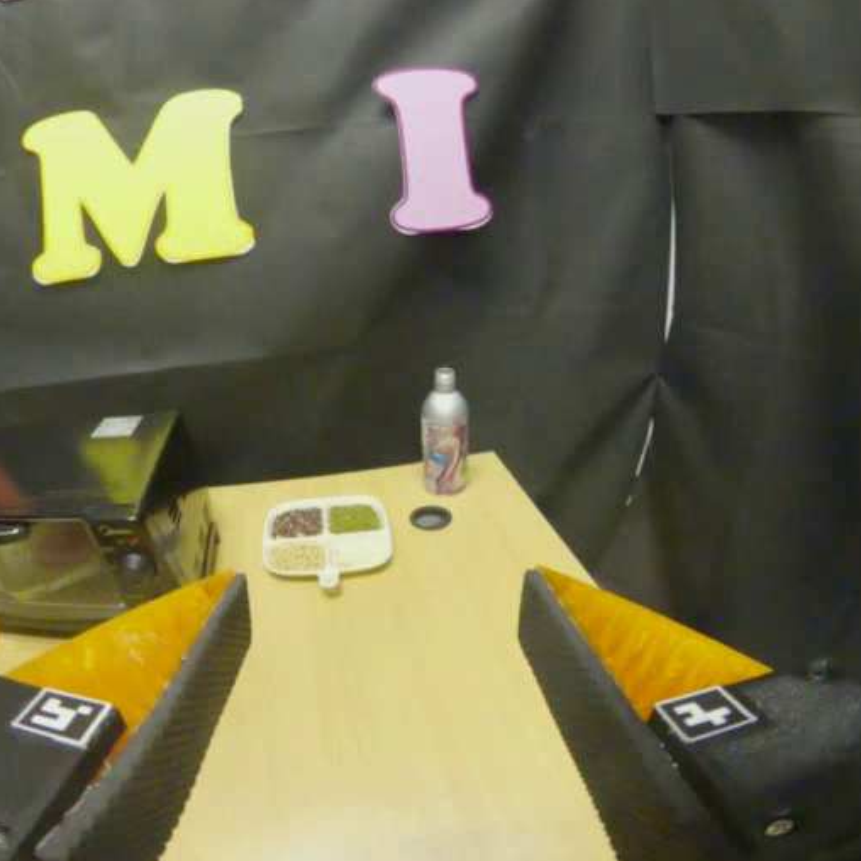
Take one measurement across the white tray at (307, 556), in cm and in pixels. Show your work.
Physical span ≈ 15.9 cm
Edges: (262, 551), (391, 539)
Span in pixels = √((391 − 262)² + (551 − 539)²) = 130 px
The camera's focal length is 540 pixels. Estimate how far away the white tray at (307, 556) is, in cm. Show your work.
Depth = focal length × physical span / span in pixels = 540 × 15.9 / 130 = 66.0 cm
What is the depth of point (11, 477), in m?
0.471
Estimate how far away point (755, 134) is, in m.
0.559
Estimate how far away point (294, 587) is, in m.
0.571
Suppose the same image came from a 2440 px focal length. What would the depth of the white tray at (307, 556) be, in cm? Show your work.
Depth = focal length × physical span / span in pixels = 2440 × 15.9 / 130 = 298.4 cm
